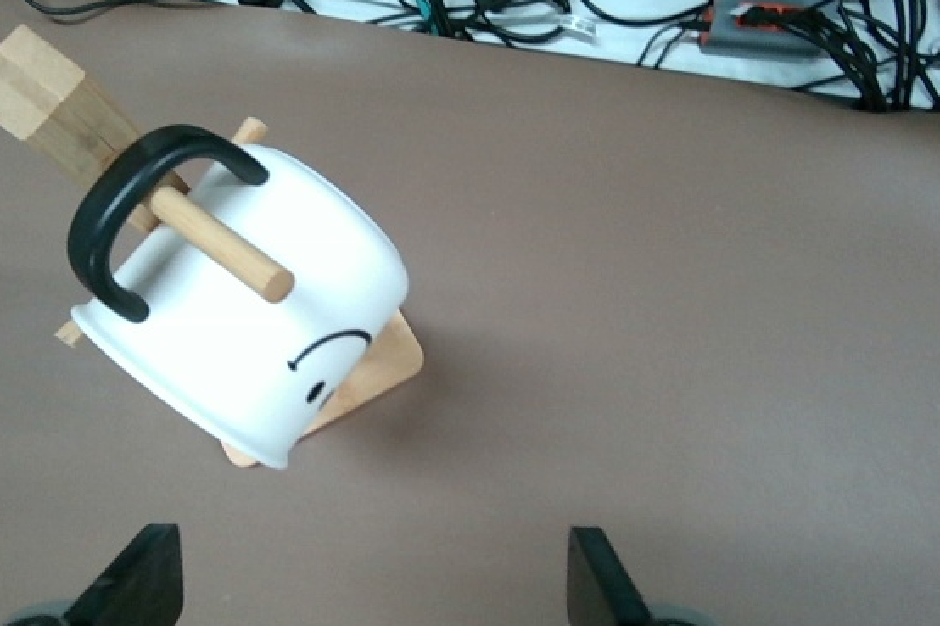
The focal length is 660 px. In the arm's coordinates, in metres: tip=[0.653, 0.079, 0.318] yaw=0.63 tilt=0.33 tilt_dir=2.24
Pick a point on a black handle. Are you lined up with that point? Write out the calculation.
Black handle: at (141, 167)
Where the gripper would land: (412, 505)
Offset right in the picture ≈ -0.062 m
Offset up in the picture ≈ 0.106 m
Picture right, in the arm's axes = (cos(yaw), sin(yaw)) = (cos(0.63), sin(0.63)) = (0.808, 0.589)
Picture up, in the arm's axes = (-sin(yaw), cos(yaw)) = (-0.589, 0.808)
Move = offset right · picture right + offset up · picture up = -0.062 · (0.808, 0.589) + 0.106 · (-0.589, 0.808) = (-0.113, 0.049) m
Target = tip + move = (0.653, 0.079) + (-0.113, 0.049) = (0.540, 0.128) m
Length of the move = √((-0.113)² + 0.049²) = 0.123 m
Lined up (within 0.02 m)? 0.123 ≥ 0.02, so no
